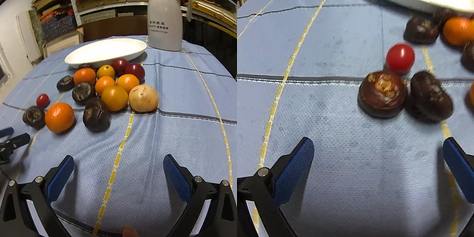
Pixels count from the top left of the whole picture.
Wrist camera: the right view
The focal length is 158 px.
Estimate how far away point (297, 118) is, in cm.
12.5
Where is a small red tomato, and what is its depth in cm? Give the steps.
Position in the image: (400, 56)
Edge pixels: (387, 51), (413, 65)
Span in the image = sqrt((413 - 387)^2 + (65 - 51)^2) = 30 px
Real span: about 2.7 cm
Distance from the camera = focal length * real span / span in the image = 158 * 2.7 / 30 = 14.2 cm
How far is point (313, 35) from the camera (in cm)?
18.9
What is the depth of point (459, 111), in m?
0.14
